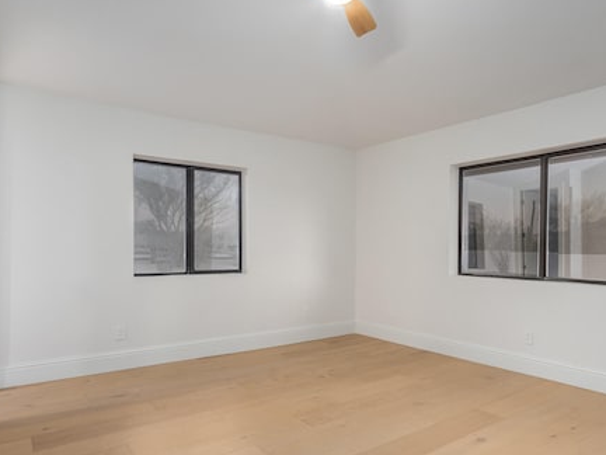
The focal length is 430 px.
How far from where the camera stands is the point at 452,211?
446 centimetres

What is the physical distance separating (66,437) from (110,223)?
1.95 m

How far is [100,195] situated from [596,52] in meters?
4.02

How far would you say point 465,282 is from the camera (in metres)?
4.30

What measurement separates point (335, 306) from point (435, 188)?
75.7 inches

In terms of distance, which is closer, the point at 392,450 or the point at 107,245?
the point at 392,450

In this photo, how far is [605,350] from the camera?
10.6 feet

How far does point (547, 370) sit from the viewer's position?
3.56 metres

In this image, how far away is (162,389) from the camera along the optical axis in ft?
11.2

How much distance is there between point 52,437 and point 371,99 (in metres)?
3.33

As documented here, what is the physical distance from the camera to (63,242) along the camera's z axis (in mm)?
3800

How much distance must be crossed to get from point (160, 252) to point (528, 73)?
11.9 ft

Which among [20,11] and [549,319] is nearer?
[20,11]

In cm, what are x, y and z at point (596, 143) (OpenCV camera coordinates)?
(242, -68, 344)

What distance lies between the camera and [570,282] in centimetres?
351

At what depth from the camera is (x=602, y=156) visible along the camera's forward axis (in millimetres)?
3470

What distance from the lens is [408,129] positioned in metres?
4.65

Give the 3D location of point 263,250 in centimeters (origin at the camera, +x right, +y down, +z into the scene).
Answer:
(-44, 26, 487)

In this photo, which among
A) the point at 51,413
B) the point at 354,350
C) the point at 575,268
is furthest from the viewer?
the point at 354,350

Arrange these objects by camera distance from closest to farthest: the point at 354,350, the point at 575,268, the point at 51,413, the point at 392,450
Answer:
the point at 392,450
the point at 51,413
the point at 575,268
the point at 354,350

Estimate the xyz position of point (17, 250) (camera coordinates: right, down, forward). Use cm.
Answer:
(-232, 19, 362)

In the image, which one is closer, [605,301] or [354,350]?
[605,301]

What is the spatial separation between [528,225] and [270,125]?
2763 millimetres
